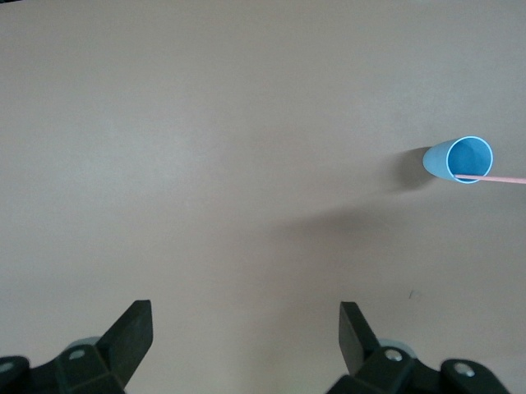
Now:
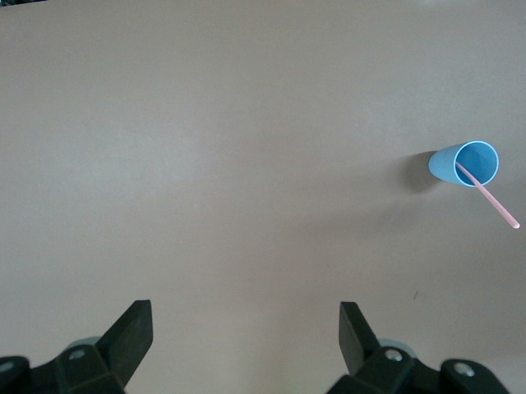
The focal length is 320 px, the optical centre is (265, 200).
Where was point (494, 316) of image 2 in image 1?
[491, 314]
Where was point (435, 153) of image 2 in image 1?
[429, 148]
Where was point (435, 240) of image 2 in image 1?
[430, 238]
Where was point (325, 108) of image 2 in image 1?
[317, 105]
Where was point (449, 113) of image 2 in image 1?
[444, 109]
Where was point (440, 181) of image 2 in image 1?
[434, 178]
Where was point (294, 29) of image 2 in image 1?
[285, 26]
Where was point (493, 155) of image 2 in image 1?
[487, 151]
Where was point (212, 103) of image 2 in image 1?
[203, 101]
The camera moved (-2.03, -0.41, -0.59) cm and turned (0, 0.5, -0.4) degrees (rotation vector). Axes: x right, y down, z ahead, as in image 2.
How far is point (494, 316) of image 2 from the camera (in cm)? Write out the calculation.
Same point in image 1: (491, 314)
Lens distortion: small
Corrected for the turn = (491, 314) rotated by (0, -0.5, 0.4) degrees = (486, 315)
Disparity in x = 486 - 494 = -8 px, too small to triangulate
Depth by eye: about 66.9 cm
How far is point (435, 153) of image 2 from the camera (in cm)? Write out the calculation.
Same point in image 1: (429, 148)
Lens distortion: small
Corrected for the turn = (429, 148) rotated by (0, -0.5, 0.4) degrees = (426, 149)
Disparity in x = 426 - 435 = -9 px, too small to triangulate
Depth by eye: about 62.9 cm
